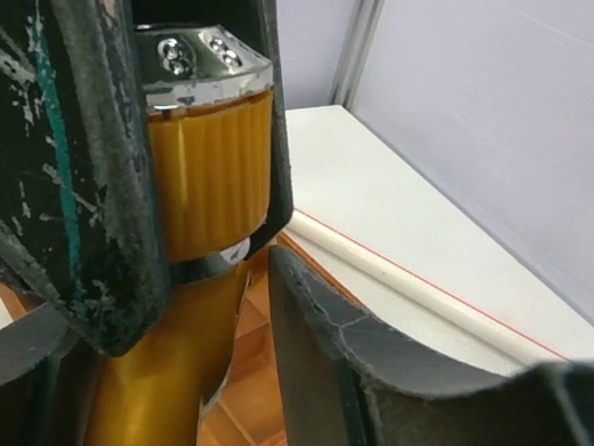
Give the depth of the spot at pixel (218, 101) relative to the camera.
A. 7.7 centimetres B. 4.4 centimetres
A
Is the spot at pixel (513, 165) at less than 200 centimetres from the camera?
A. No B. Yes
B
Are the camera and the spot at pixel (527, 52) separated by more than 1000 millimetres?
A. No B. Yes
A
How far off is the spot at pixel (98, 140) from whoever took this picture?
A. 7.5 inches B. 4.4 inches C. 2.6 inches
C
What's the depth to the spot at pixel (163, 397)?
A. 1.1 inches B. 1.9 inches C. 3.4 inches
C
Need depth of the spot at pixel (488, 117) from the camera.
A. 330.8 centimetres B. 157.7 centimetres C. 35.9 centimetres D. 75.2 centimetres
D
